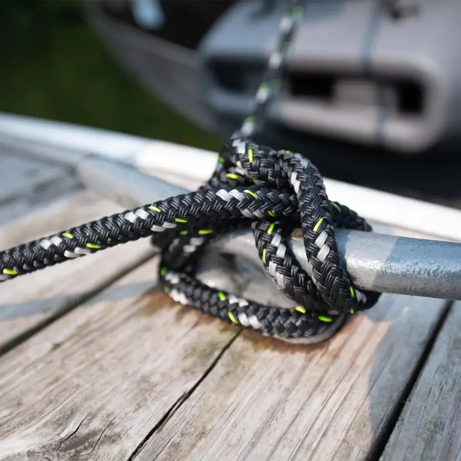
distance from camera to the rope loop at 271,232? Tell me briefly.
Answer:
The camera is 29.3 cm from the rope loop at 271,232.
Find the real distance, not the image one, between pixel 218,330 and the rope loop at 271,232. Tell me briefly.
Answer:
approx 5.2 cm
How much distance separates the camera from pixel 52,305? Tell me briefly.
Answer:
Somewhere near 34.2 cm.
